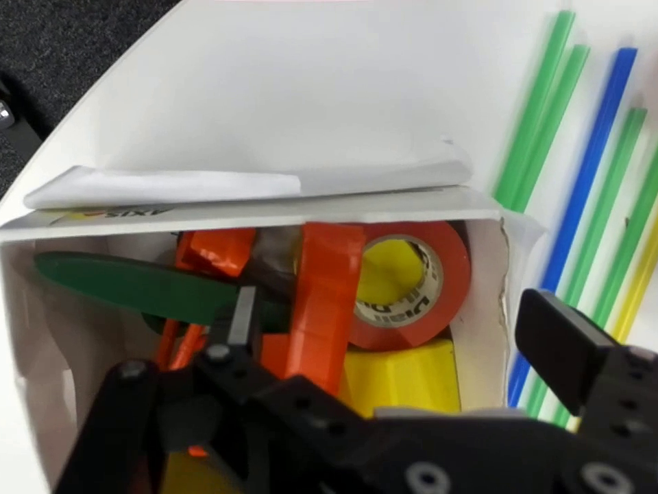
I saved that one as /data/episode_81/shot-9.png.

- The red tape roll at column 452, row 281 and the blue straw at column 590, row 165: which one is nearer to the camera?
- The closer one is the red tape roll.
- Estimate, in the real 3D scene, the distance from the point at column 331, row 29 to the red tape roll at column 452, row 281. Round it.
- Somewhere around 14cm.
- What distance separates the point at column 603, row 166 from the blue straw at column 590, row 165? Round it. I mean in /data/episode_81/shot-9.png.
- The distance is about 1cm.
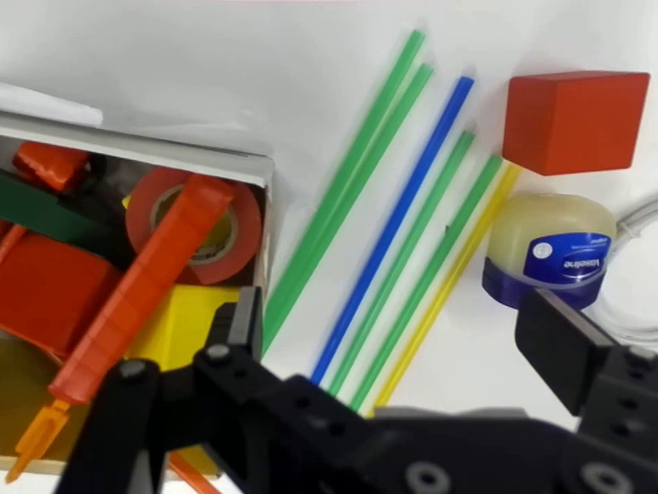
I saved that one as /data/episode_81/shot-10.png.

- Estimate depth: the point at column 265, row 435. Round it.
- Depth: 9cm.
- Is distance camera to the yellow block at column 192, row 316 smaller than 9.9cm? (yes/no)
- no
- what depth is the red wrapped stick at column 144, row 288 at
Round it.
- 21cm.
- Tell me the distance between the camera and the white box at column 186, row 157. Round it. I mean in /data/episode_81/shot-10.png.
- That's 19cm.
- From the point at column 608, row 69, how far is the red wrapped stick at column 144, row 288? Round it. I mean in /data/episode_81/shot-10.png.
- Around 29cm.
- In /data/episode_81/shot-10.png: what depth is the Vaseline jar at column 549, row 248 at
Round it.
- Somewhere near 29cm.
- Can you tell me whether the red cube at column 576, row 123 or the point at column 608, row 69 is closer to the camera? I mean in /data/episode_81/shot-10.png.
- The red cube at column 576, row 123 is closer.
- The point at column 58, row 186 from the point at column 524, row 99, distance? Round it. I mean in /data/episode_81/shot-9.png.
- I get 23cm.
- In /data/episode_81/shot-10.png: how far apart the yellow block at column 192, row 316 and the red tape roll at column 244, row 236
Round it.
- It's about 5cm.
